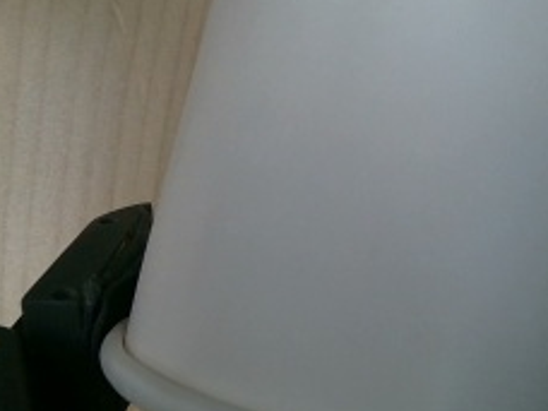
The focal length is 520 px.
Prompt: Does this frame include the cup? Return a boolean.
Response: true

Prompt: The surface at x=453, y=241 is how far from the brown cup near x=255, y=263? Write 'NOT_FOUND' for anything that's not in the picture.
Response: NOT_FOUND

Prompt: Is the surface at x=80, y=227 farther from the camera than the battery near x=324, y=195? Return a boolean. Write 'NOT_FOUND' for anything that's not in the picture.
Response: NOT_FOUND

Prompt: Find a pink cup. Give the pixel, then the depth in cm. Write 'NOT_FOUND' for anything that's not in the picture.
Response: NOT_FOUND

